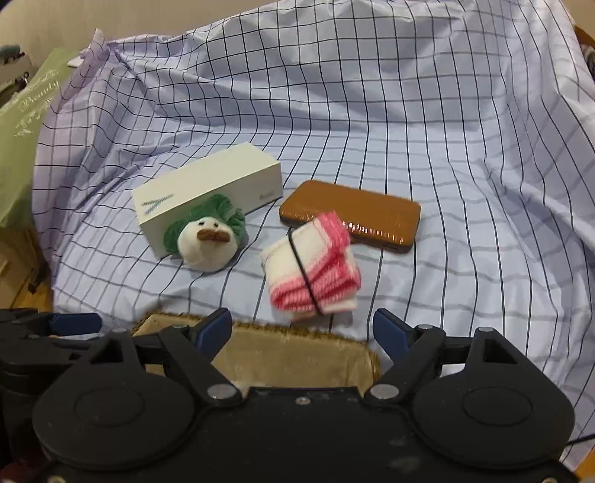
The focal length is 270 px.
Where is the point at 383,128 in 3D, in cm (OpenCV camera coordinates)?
(14.4, -21.4, 46.1)

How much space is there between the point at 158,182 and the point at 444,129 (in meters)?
0.47

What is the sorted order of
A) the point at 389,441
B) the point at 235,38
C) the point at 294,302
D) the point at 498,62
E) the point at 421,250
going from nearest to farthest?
1. the point at 389,441
2. the point at 294,302
3. the point at 421,250
4. the point at 498,62
5. the point at 235,38

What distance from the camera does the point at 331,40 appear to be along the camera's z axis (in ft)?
1.27

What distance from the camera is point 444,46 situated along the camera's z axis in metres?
0.34

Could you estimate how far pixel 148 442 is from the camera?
0.117 feet

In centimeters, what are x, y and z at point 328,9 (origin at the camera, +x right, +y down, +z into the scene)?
(4.2, -42.1, 35.8)

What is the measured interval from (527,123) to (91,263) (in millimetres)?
642

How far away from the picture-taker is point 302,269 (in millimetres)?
215

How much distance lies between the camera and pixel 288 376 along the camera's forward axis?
0.24 metres

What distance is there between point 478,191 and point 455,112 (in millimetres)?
171

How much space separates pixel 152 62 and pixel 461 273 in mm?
668

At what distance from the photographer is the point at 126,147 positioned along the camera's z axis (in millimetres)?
458

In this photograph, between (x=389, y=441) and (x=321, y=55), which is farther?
(x=321, y=55)

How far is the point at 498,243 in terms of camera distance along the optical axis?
0.26m

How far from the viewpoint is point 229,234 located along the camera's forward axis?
0.24 meters

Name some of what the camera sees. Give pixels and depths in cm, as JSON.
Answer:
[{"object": "brown case", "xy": [350, 212], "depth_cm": 30.4}, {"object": "checked sheet", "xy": [372, 112], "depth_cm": 45.1}]

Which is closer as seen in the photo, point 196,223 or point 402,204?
point 196,223
